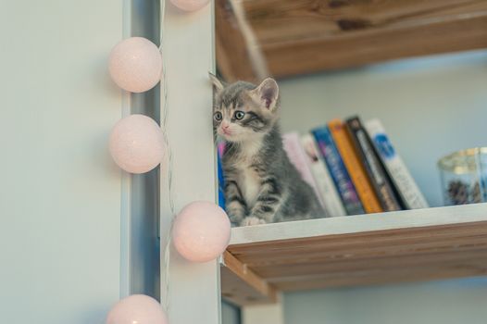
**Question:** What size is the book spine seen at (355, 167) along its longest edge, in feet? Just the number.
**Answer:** 0.6

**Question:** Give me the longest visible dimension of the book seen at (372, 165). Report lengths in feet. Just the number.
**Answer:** 0.6

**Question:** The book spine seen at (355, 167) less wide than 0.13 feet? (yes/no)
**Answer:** Yes.

